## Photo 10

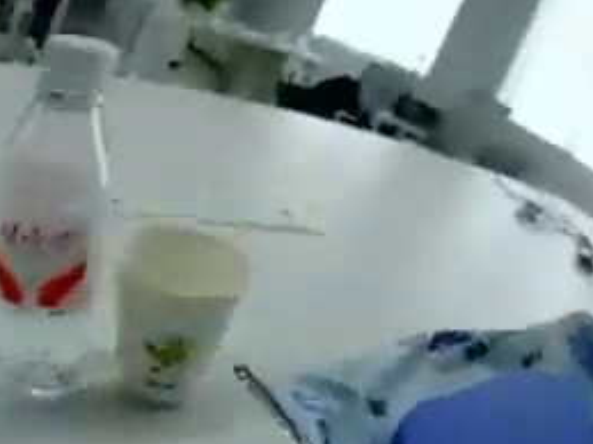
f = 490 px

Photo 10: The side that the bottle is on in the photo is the left.
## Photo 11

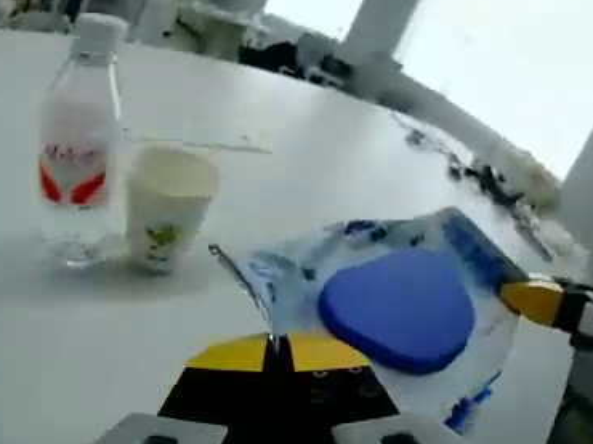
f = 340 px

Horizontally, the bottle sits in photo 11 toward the left.
